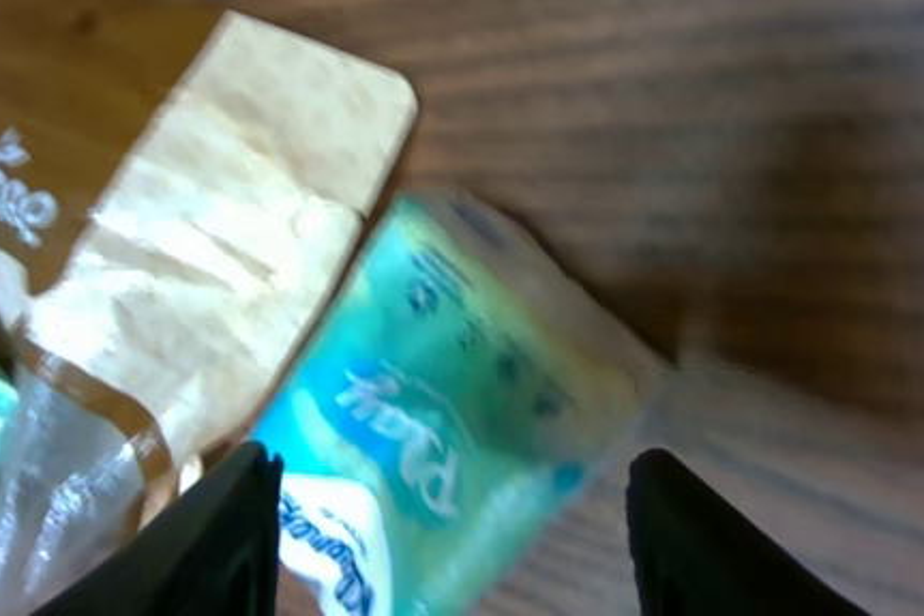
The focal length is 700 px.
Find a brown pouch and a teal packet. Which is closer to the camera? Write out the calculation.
Brown pouch: pixel (140, 147), depth ≈ 13.0 cm
Teal packet: pixel (453, 408), depth ≈ 10.7 cm
Depths: 10.7 < 13.0
Answer: teal packet
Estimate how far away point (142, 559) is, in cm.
6.3
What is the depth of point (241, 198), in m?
0.13
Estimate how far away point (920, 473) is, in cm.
10.5
